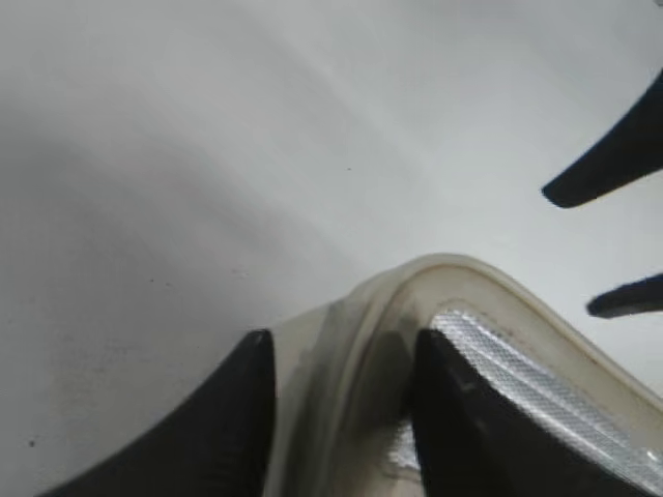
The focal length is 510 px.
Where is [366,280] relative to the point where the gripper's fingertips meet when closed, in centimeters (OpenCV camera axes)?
(1.7, -0.7, 17.7)

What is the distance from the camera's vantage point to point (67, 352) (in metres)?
0.227

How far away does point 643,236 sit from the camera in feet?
1.326

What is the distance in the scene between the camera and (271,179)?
0.948 ft

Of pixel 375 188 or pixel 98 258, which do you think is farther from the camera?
pixel 375 188

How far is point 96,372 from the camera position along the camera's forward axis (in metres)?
0.230

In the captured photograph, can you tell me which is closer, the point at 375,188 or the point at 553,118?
the point at 375,188

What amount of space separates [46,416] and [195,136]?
5.93 inches

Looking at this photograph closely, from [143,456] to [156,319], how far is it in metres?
0.185

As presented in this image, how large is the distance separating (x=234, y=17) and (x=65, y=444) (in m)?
0.243

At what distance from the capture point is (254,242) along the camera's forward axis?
0.902 ft

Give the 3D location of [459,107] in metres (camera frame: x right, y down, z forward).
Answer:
(0.090, -0.088, 0.362)

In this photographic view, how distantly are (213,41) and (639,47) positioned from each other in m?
0.397

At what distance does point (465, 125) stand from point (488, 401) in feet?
0.986

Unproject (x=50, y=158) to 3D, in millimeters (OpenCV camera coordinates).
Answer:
(-134, -35, 245)

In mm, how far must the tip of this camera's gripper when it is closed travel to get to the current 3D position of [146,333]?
152

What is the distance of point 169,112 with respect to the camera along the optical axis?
0.275 meters

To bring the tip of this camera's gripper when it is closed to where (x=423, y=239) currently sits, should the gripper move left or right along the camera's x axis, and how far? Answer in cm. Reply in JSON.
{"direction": "right", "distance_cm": 5.5}

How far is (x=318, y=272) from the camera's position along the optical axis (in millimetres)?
285

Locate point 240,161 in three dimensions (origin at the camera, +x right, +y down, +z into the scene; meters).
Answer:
(-0.051, -0.039, 0.284)

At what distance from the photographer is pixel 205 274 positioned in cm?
26.0

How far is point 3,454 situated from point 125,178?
0.130 meters

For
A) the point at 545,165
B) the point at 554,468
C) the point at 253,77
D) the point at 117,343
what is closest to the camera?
the point at 554,468

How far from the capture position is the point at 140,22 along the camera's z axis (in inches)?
11.10

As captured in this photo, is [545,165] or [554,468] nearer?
[554,468]

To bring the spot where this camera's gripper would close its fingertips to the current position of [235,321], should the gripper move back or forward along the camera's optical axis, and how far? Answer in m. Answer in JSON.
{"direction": "forward", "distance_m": 0.140}

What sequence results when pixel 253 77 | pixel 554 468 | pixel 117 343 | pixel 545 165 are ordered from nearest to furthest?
pixel 554 468 → pixel 117 343 → pixel 253 77 → pixel 545 165
